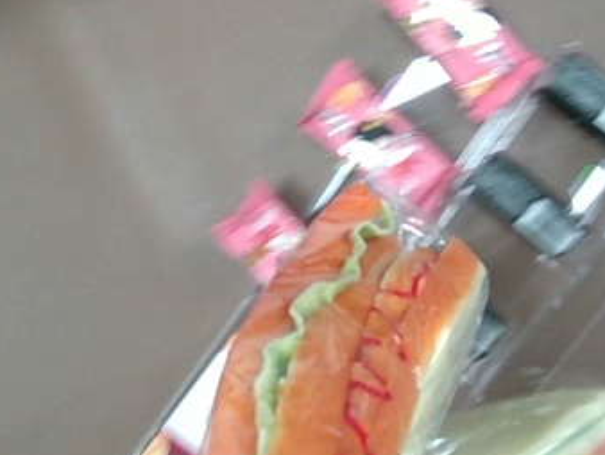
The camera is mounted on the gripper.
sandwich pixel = [346, 382]
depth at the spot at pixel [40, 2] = 605 mm
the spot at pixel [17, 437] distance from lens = 646 mm
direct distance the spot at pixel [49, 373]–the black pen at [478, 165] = no black pen in view
